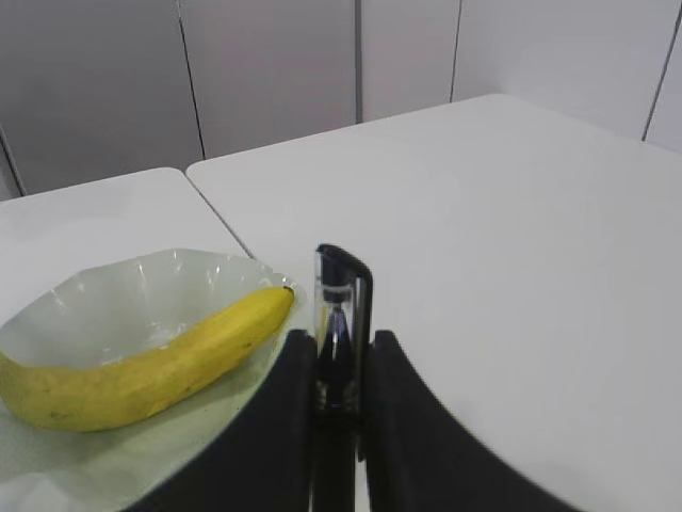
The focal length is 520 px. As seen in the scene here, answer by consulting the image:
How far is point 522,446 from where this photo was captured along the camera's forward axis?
13.36 inches

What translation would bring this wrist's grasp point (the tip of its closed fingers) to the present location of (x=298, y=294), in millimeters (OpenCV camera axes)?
(-33, 19, 276)

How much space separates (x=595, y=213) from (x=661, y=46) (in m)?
0.304

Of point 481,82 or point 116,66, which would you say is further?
point 116,66

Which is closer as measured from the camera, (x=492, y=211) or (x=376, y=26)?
(x=492, y=211)

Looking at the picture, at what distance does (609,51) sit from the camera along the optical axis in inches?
30.84

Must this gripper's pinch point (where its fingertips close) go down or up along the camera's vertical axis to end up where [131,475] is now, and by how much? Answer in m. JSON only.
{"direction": "down", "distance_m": 0.121}

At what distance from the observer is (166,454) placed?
0.336 m

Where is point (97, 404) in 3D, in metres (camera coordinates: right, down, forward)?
(-0.155, 0.106, 0.331)

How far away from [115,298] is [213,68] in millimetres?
948

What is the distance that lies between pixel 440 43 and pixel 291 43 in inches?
15.12

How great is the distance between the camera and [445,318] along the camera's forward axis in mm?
446

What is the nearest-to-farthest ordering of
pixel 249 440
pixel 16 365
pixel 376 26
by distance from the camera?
pixel 249 440, pixel 16 365, pixel 376 26

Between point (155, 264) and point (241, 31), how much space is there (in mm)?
939

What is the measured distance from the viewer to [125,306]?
41.5cm

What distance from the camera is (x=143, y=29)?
1.127 metres

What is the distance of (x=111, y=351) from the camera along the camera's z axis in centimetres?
40.4

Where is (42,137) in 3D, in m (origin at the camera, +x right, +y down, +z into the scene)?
(-0.629, -0.206, 1.100)

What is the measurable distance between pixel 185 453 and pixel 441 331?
0.702 feet

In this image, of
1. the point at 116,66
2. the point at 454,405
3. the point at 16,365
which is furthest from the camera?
the point at 116,66

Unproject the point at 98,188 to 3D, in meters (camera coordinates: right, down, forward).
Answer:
(-0.309, -0.060, 0.663)

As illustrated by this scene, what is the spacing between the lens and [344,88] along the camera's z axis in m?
1.395

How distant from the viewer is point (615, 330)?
1.414ft

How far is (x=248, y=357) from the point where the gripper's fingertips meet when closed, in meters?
0.283

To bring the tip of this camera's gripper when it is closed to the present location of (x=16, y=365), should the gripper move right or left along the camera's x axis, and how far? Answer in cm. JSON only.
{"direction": "left", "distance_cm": 18.9}

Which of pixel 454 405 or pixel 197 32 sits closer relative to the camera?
pixel 454 405

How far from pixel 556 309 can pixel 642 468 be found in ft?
0.498
